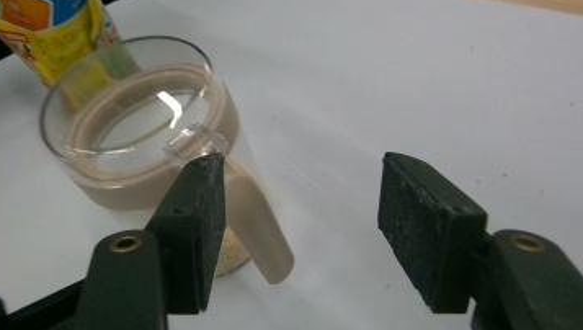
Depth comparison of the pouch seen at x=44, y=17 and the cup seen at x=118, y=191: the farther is the pouch.
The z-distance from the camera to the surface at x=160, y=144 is 14 cm.
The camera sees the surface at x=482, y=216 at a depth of 7 cm.
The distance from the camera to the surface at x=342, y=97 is 28 cm.
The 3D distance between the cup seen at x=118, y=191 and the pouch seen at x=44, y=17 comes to 18 cm.
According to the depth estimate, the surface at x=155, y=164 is 13 cm from the camera.
